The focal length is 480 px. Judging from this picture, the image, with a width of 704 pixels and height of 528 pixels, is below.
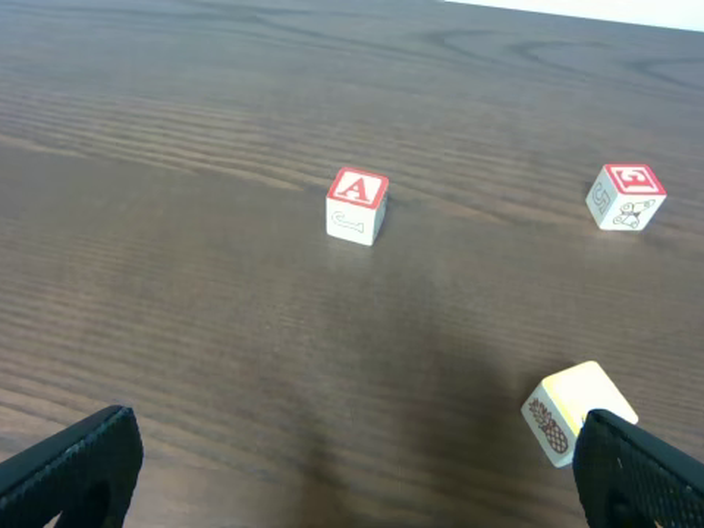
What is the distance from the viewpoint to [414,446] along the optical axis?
0.213 m

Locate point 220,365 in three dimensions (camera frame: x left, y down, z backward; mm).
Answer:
(65, 50, -235)

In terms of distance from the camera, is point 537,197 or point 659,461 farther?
point 537,197

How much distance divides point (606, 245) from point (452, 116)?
158 mm

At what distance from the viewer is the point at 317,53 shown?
440mm

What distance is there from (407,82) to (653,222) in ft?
0.734

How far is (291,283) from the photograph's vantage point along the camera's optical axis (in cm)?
26.9

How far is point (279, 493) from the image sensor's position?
7.82 inches

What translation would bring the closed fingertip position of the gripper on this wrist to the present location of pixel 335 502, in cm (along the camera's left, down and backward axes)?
(0.6, 6.5, -10.2)

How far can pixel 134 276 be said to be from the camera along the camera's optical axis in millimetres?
268

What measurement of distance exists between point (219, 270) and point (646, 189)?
259mm

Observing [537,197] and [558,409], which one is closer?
[558,409]

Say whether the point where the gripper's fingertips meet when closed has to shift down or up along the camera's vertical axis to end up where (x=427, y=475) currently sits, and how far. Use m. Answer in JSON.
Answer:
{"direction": "down", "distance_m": 0.058}

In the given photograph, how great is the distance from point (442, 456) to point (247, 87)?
327 millimetres

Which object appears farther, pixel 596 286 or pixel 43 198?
pixel 43 198

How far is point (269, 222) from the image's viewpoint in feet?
0.982

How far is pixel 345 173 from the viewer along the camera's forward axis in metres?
0.285

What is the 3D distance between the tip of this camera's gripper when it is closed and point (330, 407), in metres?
0.133

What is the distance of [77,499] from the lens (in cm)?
7.6

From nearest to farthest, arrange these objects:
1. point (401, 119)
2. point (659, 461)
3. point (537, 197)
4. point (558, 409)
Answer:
point (659, 461) → point (558, 409) → point (537, 197) → point (401, 119)

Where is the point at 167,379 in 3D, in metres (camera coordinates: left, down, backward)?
(0.089, 0.055, -0.229)

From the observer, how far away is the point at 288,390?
0.748ft

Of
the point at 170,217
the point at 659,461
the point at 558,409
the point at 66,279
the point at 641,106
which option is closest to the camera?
the point at 659,461

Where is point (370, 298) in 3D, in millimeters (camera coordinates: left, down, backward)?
(-10, 19, -264)

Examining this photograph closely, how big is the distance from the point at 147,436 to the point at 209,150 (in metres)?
0.206

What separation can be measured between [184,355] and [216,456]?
5.5 cm

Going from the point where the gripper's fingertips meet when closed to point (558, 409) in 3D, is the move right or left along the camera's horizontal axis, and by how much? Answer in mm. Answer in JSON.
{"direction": "right", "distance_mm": 85}
